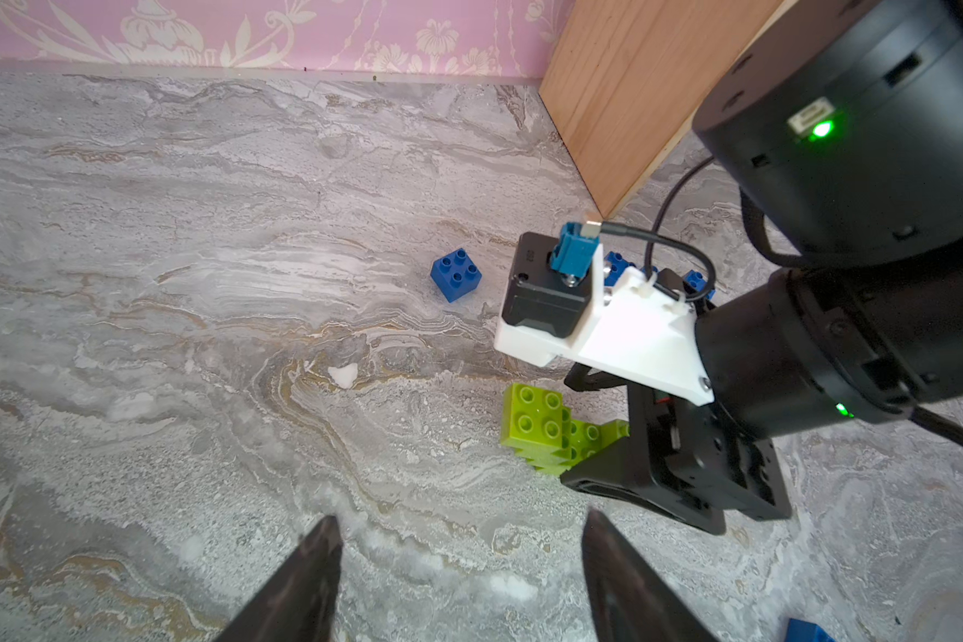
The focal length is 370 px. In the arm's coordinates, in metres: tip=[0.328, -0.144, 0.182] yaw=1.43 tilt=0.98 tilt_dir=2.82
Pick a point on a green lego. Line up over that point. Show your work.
Green lego: pixel (540, 414)
Where the gripper would land: (398, 530)
Gap right in the picture ≈ 0.072 m
Gap up in the picture ≈ 0.057 m
Picture right, in the arm's axes = (cos(yaw), sin(yaw)) = (cos(1.43), sin(1.43)) = (0.140, 0.990)
Picture up, in the arm's axes = (-sin(yaw), cos(yaw)) = (-0.990, 0.140)
Move = gap right × picture right + gap up × picture up = 0.072 × (0.140, 0.990) + 0.057 × (-0.990, 0.140) = (-0.046, 0.079) m
New position = tip + move = (0.328, -0.144) + (-0.046, 0.079) = (0.282, -0.065) m
Length of the move = √((-0.046)² + 0.079²) = 0.091 m
Already lined up (within 0.02 m)? 0.091 ≥ 0.02, so no
